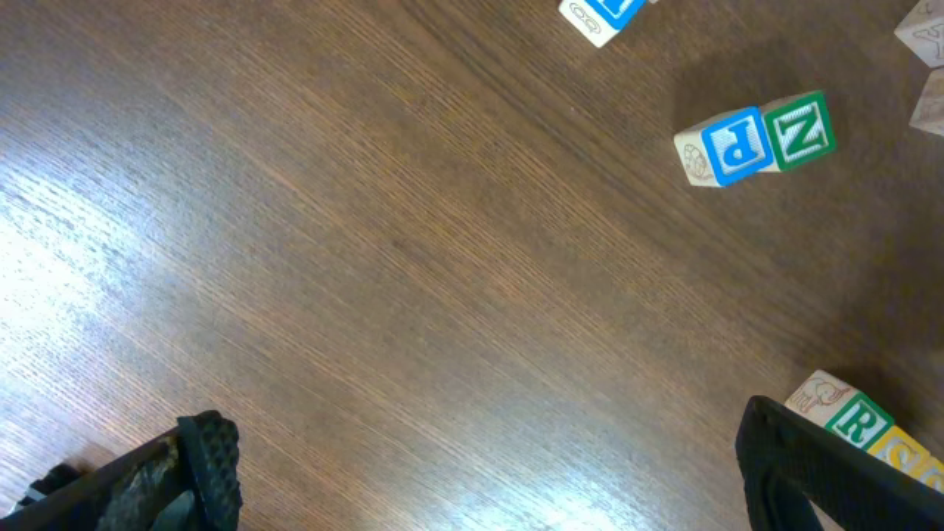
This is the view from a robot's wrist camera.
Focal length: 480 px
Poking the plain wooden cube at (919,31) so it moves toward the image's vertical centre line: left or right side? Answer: Right.
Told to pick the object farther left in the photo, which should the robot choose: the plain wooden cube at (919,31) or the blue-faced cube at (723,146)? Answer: The blue-faced cube.
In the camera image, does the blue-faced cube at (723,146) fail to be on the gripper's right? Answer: No.
